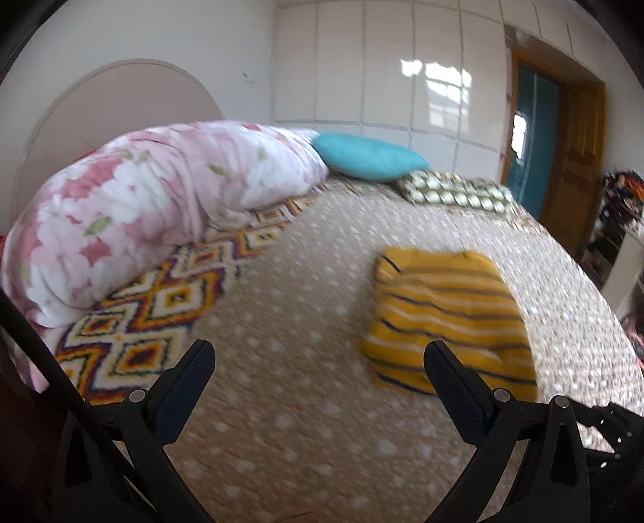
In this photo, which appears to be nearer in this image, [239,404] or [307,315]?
[239,404]

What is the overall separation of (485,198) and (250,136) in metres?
0.753

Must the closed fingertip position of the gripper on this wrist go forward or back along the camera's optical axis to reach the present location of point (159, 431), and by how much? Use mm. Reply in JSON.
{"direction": "back", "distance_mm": 79}

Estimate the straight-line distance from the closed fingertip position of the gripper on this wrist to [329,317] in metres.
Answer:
0.189

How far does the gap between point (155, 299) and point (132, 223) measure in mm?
132

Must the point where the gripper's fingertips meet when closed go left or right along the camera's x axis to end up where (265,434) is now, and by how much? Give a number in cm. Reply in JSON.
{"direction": "left", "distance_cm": 4.8}

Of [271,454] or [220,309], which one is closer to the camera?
[271,454]

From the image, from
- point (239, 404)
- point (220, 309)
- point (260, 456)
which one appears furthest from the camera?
point (220, 309)

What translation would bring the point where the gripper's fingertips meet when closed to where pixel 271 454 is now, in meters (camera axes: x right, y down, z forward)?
(-0.040, 0.119, 0.031)

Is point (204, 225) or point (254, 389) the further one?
point (204, 225)

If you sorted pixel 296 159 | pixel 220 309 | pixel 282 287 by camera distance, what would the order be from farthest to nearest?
pixel 296 159, pixel 282 287, pixel 220 309

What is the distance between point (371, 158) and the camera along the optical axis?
755 mm

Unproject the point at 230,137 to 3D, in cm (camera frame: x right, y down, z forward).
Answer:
(-19.5, -28.7, 45.6)

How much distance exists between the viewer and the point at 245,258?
0.443 metres

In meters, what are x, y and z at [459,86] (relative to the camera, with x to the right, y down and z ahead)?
(1.171, -1.544, 1.403)

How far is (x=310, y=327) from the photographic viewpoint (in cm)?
30.1

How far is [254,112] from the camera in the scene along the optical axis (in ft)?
5.803

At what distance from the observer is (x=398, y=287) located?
0.269 meters

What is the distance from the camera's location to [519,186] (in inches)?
90.72

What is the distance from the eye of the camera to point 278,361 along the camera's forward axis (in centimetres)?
25.6

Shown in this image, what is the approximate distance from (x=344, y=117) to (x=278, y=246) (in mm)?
1925

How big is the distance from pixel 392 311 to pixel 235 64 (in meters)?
2.036

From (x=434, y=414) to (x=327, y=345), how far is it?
0.474 ft

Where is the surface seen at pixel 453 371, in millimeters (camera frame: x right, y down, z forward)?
(50, 38, 79)

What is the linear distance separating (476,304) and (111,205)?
21.65 inches

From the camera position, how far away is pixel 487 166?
5.628 ft

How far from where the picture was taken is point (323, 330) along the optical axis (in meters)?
0.298
